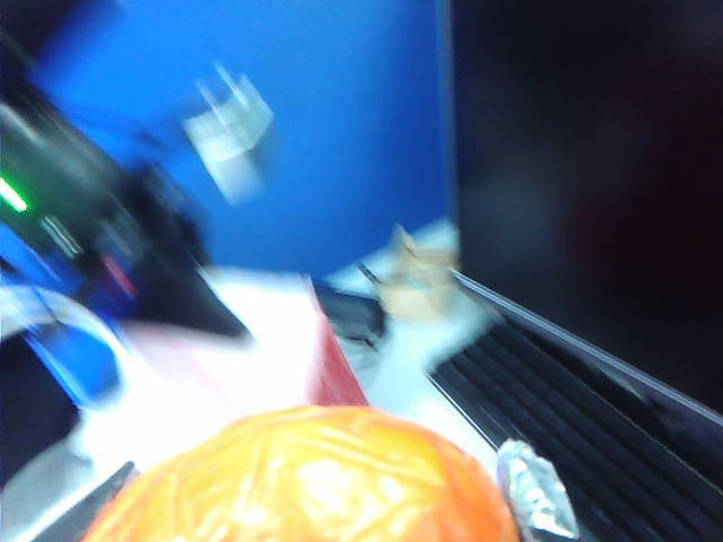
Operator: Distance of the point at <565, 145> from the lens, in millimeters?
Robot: Estimated at 346 mm.
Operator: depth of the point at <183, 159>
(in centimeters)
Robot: Estimated at 55.7 cm.
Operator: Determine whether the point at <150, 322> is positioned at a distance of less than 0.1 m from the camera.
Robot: no
